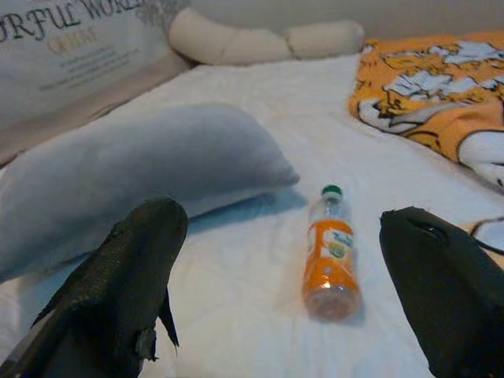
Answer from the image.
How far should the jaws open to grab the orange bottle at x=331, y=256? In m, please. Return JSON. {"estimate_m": 0.047}
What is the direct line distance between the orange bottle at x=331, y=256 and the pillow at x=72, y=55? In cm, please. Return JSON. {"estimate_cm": 97.0}
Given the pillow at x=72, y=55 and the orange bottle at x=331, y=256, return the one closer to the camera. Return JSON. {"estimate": "orange bottle"}
